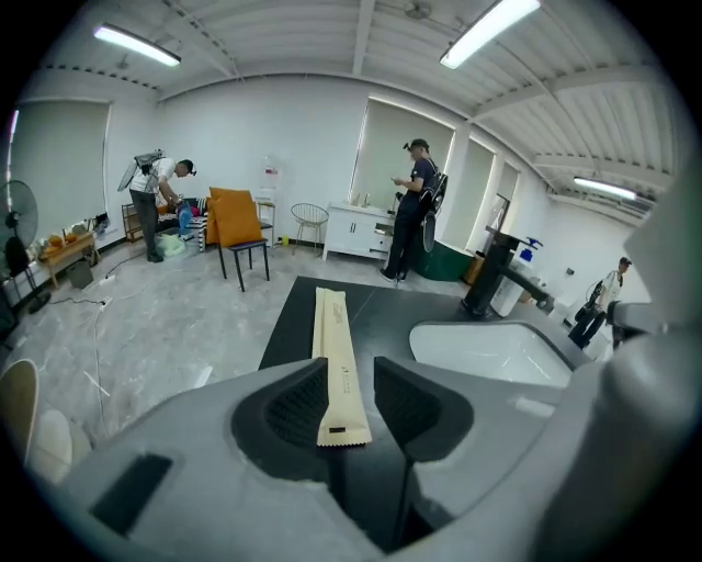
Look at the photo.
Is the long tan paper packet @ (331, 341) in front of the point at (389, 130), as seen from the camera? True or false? true
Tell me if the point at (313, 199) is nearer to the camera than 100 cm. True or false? false
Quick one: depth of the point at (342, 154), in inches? The point at (342, 154) sits 83.9 in from the camera.
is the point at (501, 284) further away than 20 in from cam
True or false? false
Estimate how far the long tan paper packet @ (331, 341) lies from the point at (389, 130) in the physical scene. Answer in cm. A string stretched from the point at (389, 130) to the long tan paper packet @ (331, 341) would measure 307.8 cm.
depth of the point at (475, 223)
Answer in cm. In this image, the depth of the point at (475, 223) is roughly 276.5 cm.
